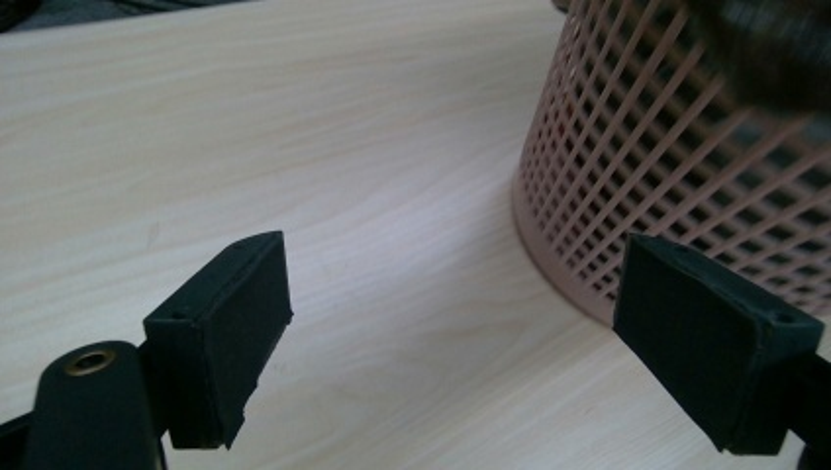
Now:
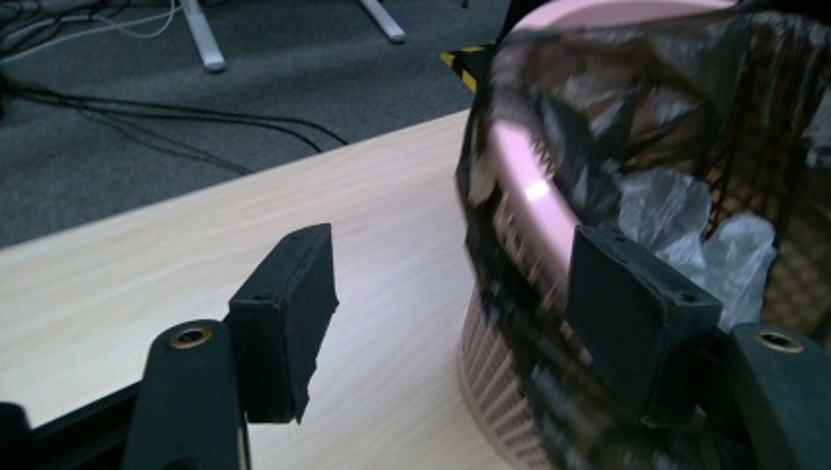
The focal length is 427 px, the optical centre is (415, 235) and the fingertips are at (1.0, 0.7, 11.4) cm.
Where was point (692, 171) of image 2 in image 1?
out of view
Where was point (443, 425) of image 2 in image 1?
[489, 255]
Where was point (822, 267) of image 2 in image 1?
out of view
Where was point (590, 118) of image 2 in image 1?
out of view
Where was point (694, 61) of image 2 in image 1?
out of view
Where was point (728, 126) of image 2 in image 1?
out of view
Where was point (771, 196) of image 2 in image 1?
out of view
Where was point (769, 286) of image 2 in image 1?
out of view
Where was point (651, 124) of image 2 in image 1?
out of view
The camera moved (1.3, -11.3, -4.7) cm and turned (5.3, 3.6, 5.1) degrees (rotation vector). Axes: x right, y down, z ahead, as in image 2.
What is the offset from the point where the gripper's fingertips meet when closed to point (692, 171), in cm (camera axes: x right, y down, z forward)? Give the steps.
Match in image 1: out of view, so can't triangulate
Estimated depth ~ 26.8 cm
Right of the camera ~ 17.6 cm
Down from the camera ~ -4.1 cm
From the fingertips = (right, down, depth) - fingertips = (17.6, -4.1, 26.8) - (1.0, 0.7, 11.4) = (16.6, -4.8, 15.4) cm
Between the fingers? no
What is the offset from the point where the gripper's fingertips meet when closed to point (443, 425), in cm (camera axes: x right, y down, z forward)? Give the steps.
Match in image 1: (489, 255)
Lens distortion: small
Corrected for the turn = (489, 255) rotated by (-5.3, -3.6, -5.1) degrees = (465, 289)
Disparity in y = 289 - 425 = -136 px
Pixels from centre = 289 - 235 = 54 px
Depth = (focal length * move down - pixels from centre * move ahead) / disparity = (427 * (-11.3) - 54 * (-4.7)) / (-136) = (-4825.1 - (-253.8)) / (-136) = -4571.3 / (-136) = 33.6 cm
Right of the camera = (x - centre x) * depth / focal length = (443 - 415) * 33.6 / 427 = 2.2 cm
Down from the camera = (y - centre y) * depth / focal length = (425 - 235) * 33.6 / 427 = 15.0 cm
From the fingertips = (right, down, depth) - fingertips = (2.2, 15.0, 33.6) - (1.0, 0.7, 11.4) = (1.2, 14.3, 22.2) cm
Between the fingers? no
